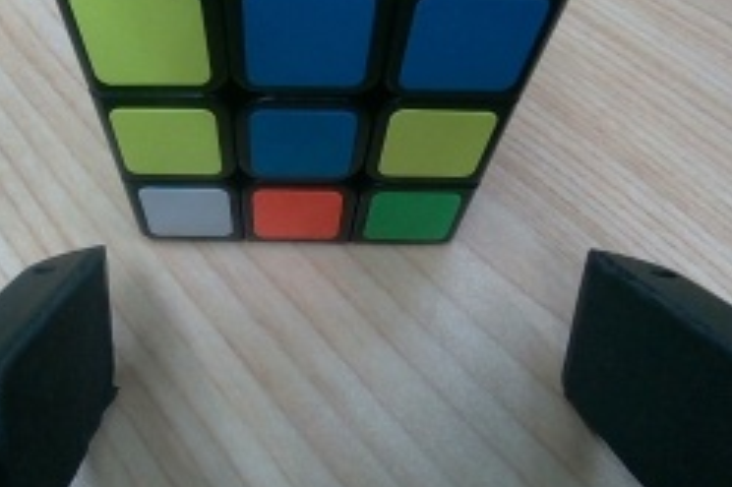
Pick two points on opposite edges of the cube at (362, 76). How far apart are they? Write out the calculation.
Actual size ≈ 5.3 cm
Edge pixels: (87, 76), (529, 76)
Apparent size = 529 - 87 = 442 px
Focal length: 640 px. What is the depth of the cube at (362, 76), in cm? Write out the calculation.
Distance = focal length × actual size / apparent size = 640 × 5.3 / 442 = 7.7 cm
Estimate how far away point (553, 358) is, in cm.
10.4
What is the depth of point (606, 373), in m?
0.083
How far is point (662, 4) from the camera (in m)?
0.144
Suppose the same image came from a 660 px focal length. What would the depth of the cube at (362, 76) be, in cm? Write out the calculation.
Distance = focal length × actual size / apparent size = 660 × 5.3 / 442 = 7.9 cm
